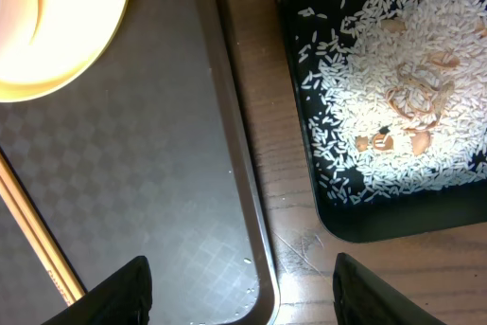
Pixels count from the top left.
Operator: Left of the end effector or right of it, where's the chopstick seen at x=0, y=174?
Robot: left
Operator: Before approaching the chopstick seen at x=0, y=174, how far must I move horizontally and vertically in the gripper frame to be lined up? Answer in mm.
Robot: left 184 millimeters, then down 31 millimeters
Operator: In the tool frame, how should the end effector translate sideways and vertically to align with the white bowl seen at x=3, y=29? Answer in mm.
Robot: left 133 millimeters, then up 71 millimeters
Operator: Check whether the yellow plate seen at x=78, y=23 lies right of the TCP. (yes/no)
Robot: no
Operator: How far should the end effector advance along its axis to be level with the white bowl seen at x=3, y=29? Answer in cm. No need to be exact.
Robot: approx. 12 centimeters
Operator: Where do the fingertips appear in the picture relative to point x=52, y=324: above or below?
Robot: above
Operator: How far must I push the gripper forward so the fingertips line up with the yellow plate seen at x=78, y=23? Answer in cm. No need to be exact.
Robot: approx. 16 centimeters
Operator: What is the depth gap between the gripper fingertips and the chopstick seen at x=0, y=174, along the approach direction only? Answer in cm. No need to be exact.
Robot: approx. 14 centimeters
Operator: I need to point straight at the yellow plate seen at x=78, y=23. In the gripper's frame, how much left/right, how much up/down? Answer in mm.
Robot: left 108 millimeters, then up 75 millimeters
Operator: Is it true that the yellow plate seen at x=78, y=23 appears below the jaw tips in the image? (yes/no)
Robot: no
